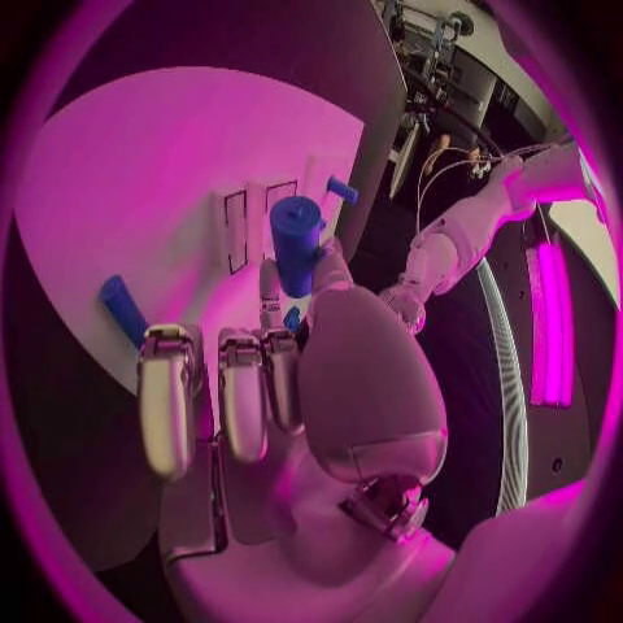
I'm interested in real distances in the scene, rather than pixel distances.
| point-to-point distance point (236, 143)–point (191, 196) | 4 cm |
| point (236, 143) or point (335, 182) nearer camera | Point (236, 143) |
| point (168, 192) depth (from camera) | 7 cm |
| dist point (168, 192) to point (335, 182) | 20 cm |
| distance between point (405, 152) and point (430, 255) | 146 cm |
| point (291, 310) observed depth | 35 cm |
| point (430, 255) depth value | 27 cm |
